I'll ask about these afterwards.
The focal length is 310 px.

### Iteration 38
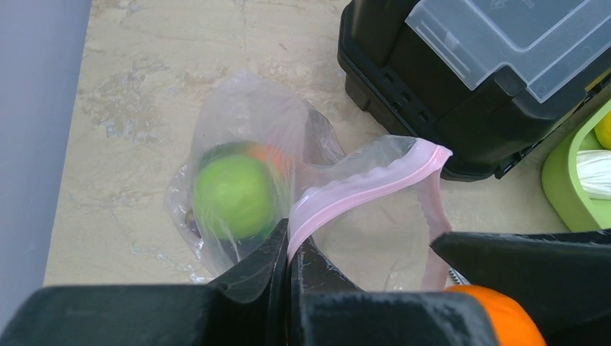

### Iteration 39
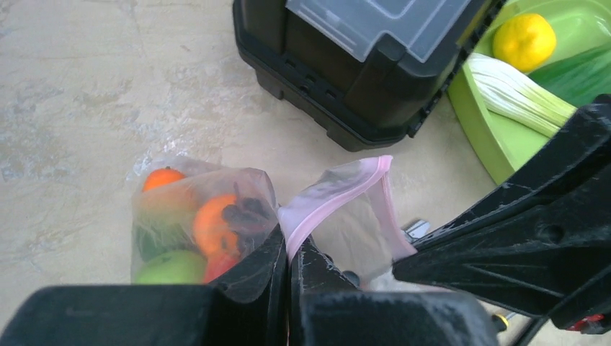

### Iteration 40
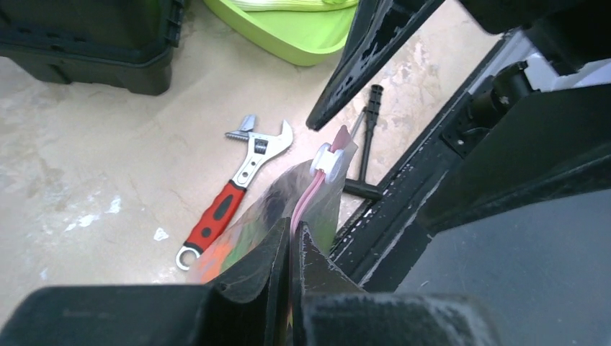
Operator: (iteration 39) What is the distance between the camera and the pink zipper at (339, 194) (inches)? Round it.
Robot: 6 in
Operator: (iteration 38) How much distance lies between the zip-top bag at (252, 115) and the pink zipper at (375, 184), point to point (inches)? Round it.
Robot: 12 in
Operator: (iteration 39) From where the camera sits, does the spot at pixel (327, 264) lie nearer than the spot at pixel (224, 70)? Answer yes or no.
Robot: Yes
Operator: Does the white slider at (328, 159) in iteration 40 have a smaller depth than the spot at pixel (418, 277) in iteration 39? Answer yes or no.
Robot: Yes
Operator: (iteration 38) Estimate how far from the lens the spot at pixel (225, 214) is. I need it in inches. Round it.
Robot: 11 in
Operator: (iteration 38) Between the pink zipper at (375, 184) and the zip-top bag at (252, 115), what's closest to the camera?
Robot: The pink zipper
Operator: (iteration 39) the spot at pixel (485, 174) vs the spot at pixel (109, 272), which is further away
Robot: The spot at pixel (485, 174)
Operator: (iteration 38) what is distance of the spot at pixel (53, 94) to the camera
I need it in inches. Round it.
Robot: 16 in
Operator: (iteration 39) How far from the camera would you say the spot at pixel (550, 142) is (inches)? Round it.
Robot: 6 in
